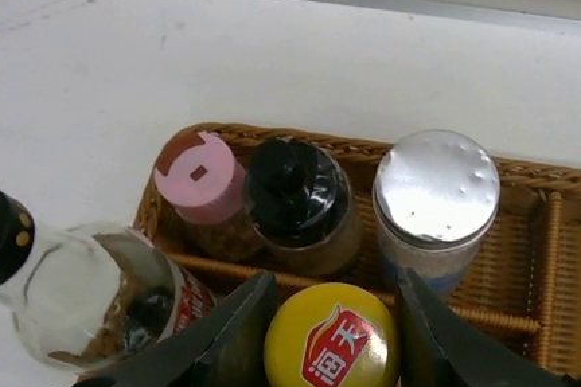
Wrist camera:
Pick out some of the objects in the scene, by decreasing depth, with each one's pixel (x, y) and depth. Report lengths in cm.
pink-capped bottle: [198, 174], 30.0 cm
black-capped bottle: [300, 202], 28.3 cm
silver-lidded jar: [436, 195], 24.2 cm

